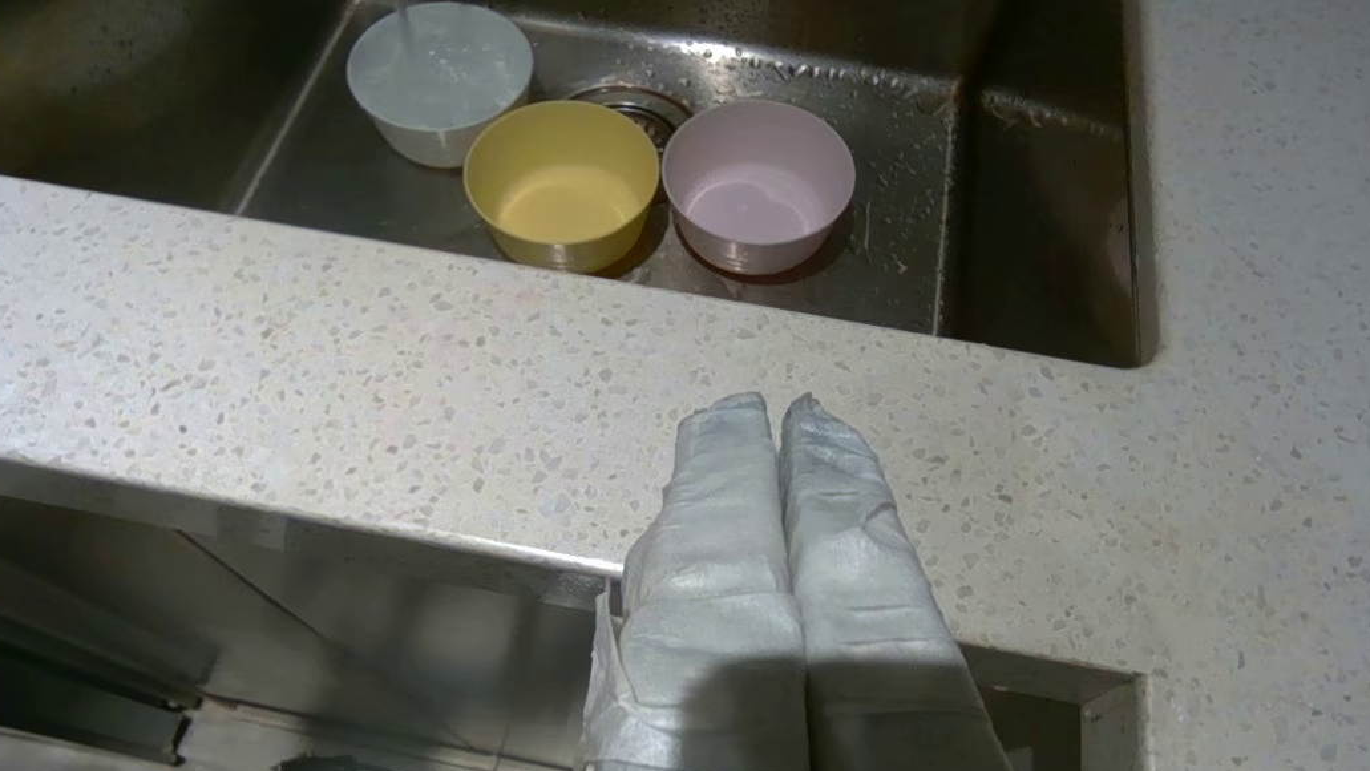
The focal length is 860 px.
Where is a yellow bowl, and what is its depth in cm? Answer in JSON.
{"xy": [562, 164], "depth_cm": 51.8}
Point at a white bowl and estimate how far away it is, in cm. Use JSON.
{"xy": [439, 61], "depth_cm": 53.4}
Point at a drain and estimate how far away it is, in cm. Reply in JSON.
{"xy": [669, 114], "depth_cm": 55.5}
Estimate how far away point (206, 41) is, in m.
0.469
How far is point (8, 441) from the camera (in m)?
0.215
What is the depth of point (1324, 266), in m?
0.268
